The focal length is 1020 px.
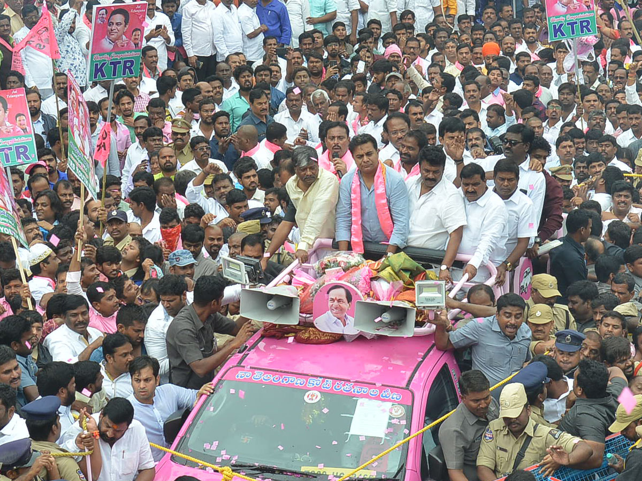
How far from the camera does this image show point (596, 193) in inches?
491

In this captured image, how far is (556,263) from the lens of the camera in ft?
33.7

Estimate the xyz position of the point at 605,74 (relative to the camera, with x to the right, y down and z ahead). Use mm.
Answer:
(5612, -3283, 20000)

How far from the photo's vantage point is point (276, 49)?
17891 millimetres

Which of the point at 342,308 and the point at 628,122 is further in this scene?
the point at 628,122

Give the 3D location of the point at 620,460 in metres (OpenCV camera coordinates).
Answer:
(1.90, 1.39, 6.43)

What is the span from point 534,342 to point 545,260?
2042 mm

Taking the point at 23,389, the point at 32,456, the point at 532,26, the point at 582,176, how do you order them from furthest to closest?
the point at 532,26 > the point at 582,176 > the point at 23,389 > the point at 32,456

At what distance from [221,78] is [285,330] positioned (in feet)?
30.1

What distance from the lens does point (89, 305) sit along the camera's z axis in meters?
9.09

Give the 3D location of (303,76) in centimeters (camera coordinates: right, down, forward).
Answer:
(-29, -262, 1619)

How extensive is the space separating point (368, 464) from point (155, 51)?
11784mm

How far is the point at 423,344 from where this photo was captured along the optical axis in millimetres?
7352

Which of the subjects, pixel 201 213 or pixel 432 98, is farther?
pixel 432 98

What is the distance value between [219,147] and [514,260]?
590 cm

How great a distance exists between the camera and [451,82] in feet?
51.1

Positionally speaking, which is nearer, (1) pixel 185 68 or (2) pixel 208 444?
(2) pixel 208 444

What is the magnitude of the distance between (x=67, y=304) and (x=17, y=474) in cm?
243

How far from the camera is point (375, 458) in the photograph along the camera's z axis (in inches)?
250

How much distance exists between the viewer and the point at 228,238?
33.7ft

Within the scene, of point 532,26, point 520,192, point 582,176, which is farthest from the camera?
point 532,26

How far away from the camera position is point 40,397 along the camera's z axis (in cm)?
729

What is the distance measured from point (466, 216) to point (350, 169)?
2.06 metres
